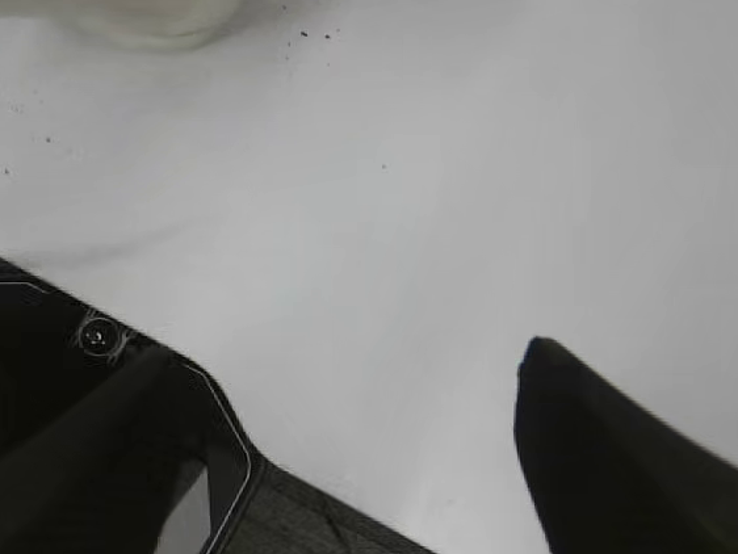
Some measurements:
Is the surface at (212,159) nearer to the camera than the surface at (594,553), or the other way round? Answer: The surface at (594,553)
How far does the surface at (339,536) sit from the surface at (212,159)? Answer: 861 millimeters
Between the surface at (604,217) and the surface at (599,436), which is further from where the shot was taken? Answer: The surface at (604,217)
